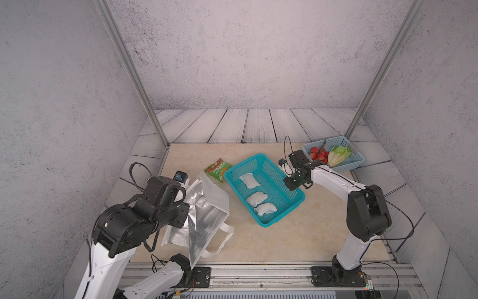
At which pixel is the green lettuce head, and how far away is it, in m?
(338, 154), 1.086 m
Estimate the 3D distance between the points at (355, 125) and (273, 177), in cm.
60.2
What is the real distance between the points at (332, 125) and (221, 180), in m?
0.761
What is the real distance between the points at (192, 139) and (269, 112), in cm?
53.4
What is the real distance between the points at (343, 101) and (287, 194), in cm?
60.7
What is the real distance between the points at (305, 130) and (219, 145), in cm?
56.6
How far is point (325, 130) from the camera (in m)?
1.203
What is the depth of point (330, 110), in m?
1.089
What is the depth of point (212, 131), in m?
1.201
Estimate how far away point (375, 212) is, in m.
0.509
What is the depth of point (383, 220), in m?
0.496
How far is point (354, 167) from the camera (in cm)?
106.8
